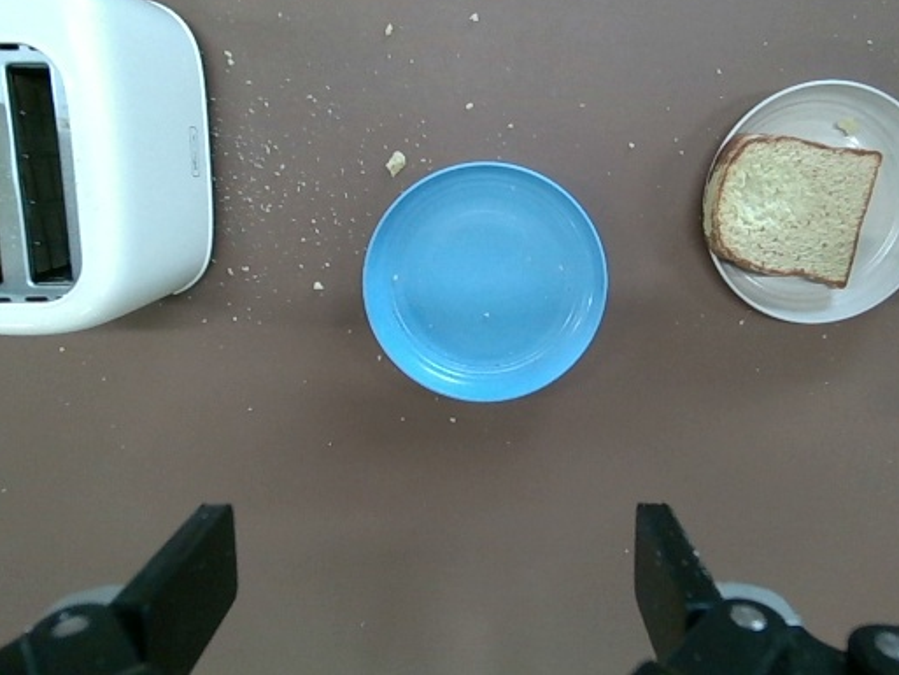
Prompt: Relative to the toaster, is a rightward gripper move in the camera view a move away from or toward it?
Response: away from

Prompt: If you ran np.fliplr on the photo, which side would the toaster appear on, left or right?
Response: right

